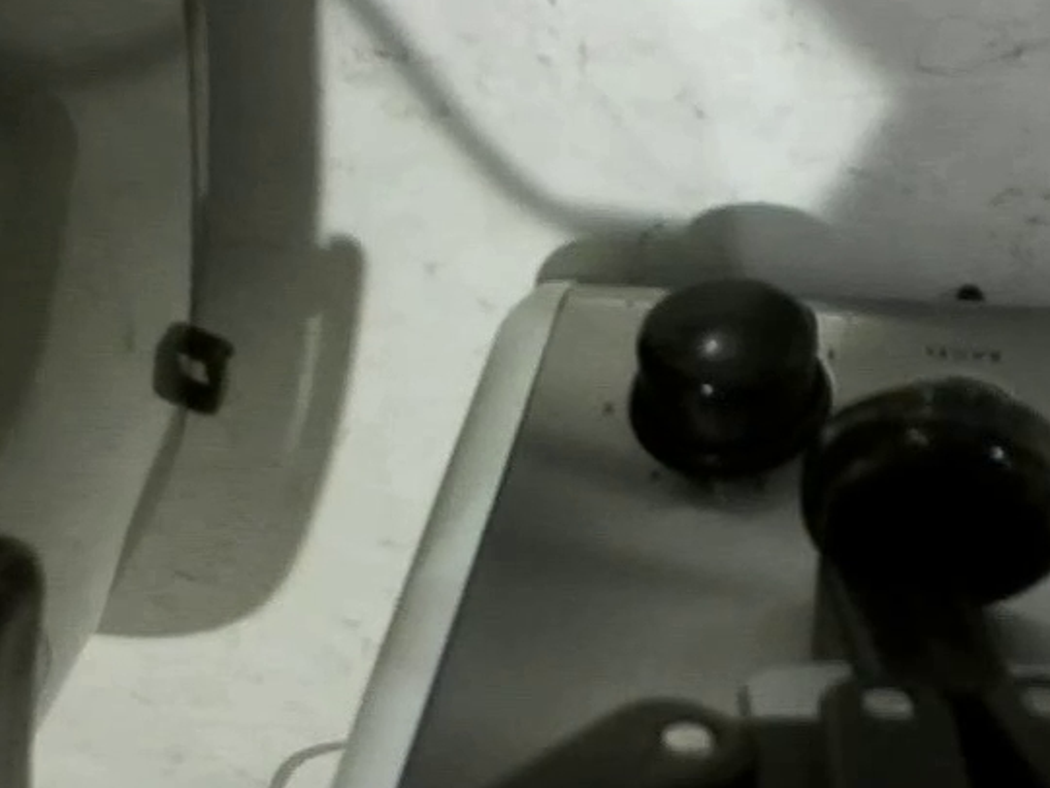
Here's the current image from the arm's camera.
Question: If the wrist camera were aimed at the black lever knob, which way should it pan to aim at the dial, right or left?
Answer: Left

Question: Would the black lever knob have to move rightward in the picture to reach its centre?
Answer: No

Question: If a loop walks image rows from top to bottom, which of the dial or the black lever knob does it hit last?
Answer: The black lever knob

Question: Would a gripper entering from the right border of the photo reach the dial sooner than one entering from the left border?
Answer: Yes

